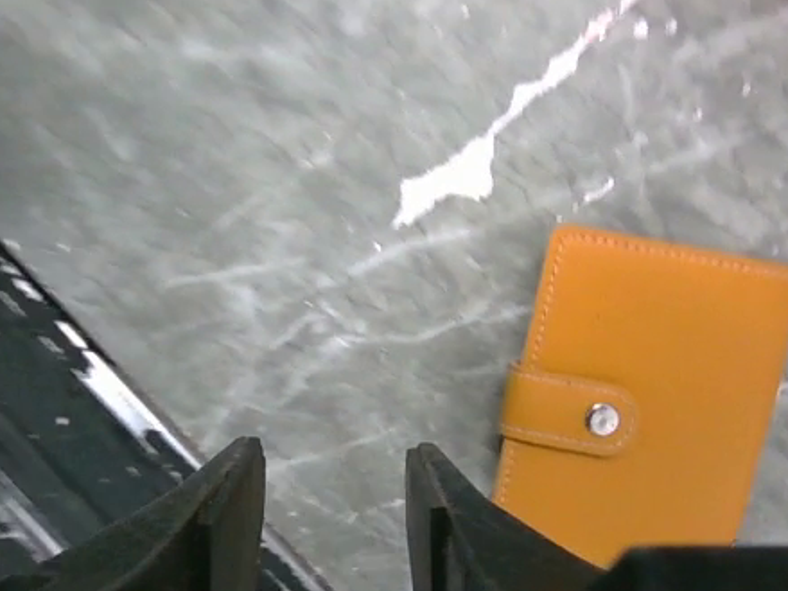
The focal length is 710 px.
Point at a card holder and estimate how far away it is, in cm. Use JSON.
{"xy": [652, 394], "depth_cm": 20.6}
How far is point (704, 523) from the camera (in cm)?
21.4
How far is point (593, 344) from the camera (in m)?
0.205
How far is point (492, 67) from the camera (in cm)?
21.4
